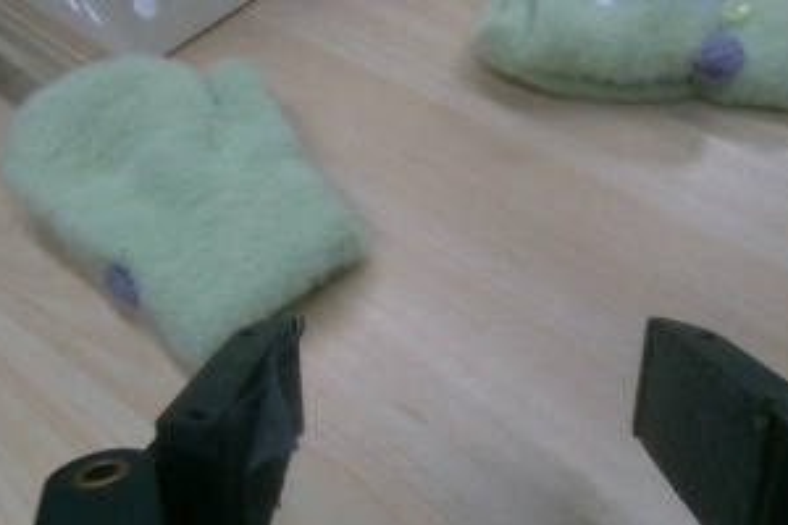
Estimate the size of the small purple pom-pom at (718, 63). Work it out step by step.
Actual span ≈ 1.4 cm
Edges: (710, 80), (732, 36)
Span in pixels = √((732 - 710)² + (80 - 36)²) = 49 px
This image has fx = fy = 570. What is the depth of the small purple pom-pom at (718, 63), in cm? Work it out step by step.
Depth = focal length × actual span / span in pixels = 570 × 1.4 / 49 = 16.3 cm
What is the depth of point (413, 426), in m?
0.141
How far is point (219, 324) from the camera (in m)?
0.144
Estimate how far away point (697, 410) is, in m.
0.082
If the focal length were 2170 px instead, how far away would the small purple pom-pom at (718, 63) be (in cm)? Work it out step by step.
Depth = focal length × actual span / span in pixels = 2170 × 1.4 / 49 = 62.0 cm
